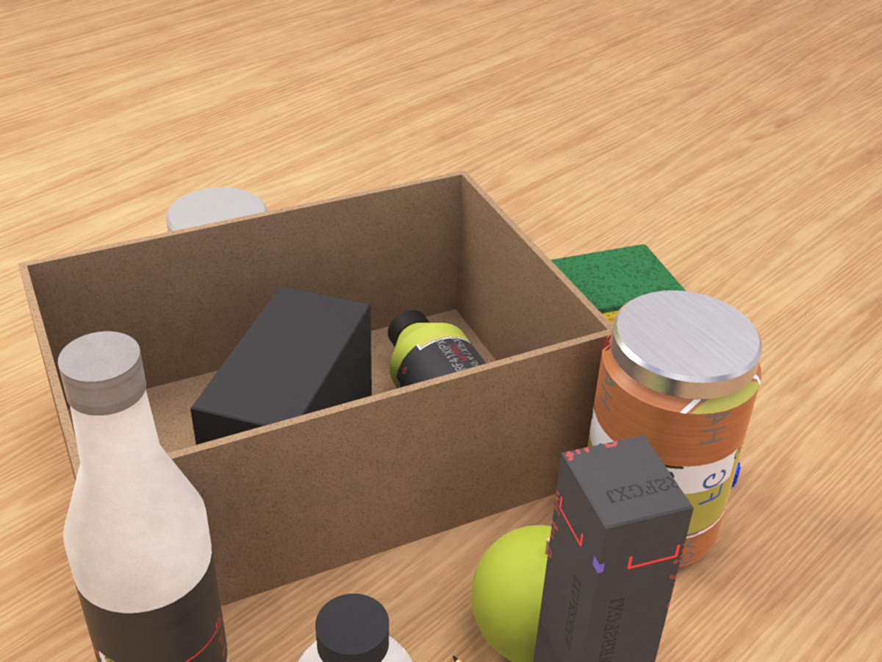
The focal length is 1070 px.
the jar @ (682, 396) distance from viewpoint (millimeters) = 542
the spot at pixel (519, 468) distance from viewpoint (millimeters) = 640
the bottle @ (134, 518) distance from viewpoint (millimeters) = 431
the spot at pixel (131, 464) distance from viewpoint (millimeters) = 422
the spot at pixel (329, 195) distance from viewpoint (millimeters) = 949
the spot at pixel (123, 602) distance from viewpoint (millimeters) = 448
